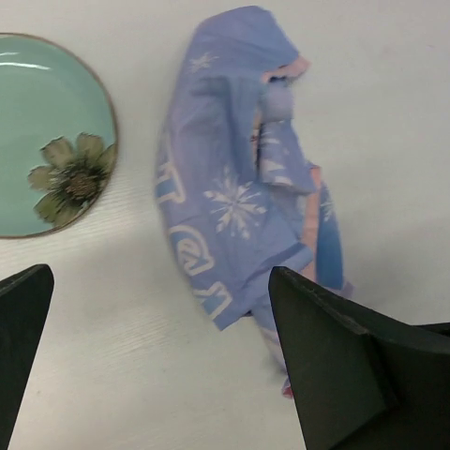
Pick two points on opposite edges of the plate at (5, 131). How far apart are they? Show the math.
True size ≈ 20.4 cm
Edge pixels: (6, 33), (6, 237)
Apparent size = 237 − 33 = 204 px
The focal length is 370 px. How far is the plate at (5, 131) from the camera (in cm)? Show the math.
Depth = focal length × true size / apparent size = 370 × 20.4 / 204 = 37.0 cm
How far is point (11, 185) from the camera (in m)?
0.36
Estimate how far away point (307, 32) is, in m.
0.42
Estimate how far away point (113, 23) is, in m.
0.38
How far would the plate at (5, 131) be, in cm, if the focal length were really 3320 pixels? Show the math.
Depth = focal length × true size / apparent size = 3320 × 20.4 / 204 = 332.0 cm
